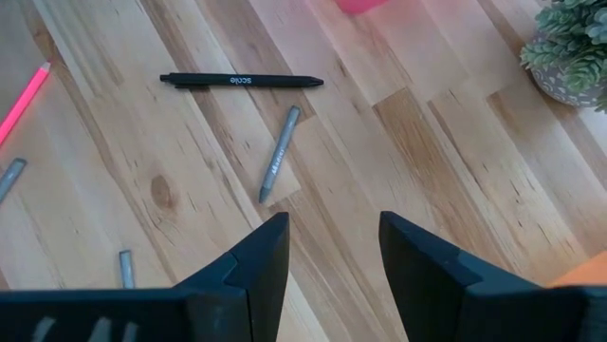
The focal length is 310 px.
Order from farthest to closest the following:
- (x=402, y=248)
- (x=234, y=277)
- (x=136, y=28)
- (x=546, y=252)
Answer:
1. (x=136, y=28)
2. (x=546, y=252)
3. (x=402, y=248)
4. (x=234, y=277)

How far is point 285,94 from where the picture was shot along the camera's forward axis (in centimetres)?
27.6

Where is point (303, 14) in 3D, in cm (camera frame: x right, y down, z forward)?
(-0.5, -14.4, 28.2)

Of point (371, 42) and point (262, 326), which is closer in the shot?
point (262, 326)

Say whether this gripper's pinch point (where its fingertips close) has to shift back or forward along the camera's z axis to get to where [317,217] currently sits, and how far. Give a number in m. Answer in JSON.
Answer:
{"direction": "forward", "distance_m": 0.156}

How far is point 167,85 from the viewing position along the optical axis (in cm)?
27.9

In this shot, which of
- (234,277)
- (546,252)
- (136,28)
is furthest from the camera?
(136,28)

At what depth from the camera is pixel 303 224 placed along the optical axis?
265mm

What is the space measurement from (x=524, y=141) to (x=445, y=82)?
0.086 m

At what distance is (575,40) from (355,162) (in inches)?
6.58

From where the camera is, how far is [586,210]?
25.9cm

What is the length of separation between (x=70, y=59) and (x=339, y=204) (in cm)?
28.2

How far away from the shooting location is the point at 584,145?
0.264 metres

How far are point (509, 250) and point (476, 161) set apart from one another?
3.15 inches

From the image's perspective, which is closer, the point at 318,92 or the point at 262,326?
the point at 262,326

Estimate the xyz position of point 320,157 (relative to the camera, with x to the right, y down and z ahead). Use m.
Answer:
(0.009, -0.013, 0.270)

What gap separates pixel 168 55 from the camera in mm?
282

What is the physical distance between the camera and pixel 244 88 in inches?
10.90

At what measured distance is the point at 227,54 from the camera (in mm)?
280

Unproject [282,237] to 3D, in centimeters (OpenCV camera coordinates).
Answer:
(-0.8, 1.8, 8.7)

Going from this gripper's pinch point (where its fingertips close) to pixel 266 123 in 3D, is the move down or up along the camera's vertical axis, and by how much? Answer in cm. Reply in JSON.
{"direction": "up", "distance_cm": 6.2}

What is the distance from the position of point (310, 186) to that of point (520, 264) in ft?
0.618

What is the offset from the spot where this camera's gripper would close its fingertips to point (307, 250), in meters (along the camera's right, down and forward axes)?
(-0.012, 0.048, 0.154)

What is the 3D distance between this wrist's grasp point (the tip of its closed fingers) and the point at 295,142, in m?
0.170

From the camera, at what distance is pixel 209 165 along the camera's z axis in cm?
27.1

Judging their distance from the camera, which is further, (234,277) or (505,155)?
(505,155)
